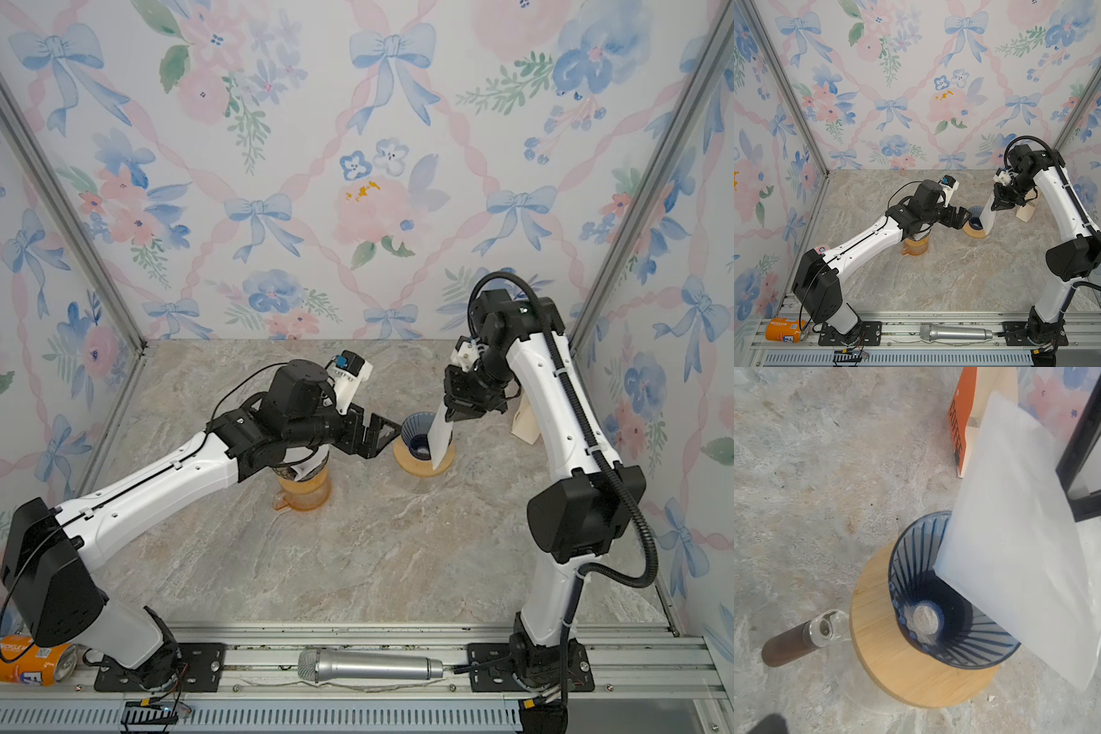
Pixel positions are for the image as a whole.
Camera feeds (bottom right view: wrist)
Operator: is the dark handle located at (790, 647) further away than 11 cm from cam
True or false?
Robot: True.
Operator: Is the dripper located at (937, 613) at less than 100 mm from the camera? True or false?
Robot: False.
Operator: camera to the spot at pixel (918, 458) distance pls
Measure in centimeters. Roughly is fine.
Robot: Close to 48 cm.
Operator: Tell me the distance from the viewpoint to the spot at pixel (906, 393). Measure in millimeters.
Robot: Estimated at 526 mm.
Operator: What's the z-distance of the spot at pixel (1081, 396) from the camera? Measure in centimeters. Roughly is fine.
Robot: About 54 cm from the camera.
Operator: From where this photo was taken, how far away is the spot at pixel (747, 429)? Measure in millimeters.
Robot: Around 413 mm.
